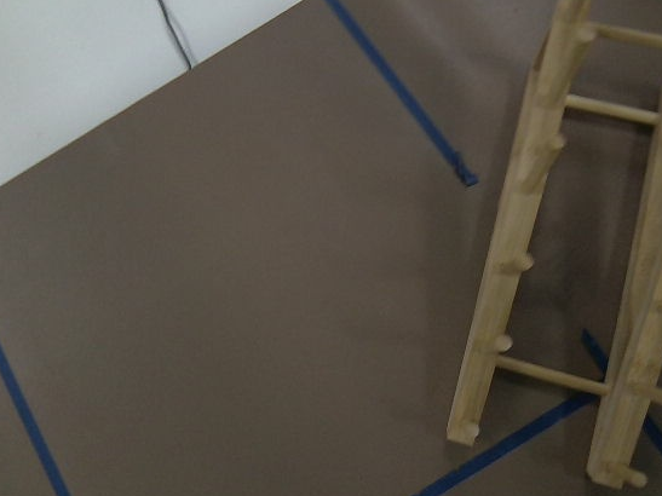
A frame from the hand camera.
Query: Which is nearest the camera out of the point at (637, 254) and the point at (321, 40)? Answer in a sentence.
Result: Of the point at (637, 254) and the point at (321, 40), the shallower in depth is the point at (637, 254).
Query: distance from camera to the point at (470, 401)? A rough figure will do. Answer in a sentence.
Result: The estimated depth of the point at (470, 401) from the camera is 392 mm.
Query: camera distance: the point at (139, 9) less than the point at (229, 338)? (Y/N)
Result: N
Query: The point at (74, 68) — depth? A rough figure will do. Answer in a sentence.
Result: The point at (74, 68) lies at roughly 608 mm from the camera.
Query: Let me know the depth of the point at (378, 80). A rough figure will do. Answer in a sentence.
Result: Relative to the camera, the point at (378, 80) sits at a depth of 468 mm.
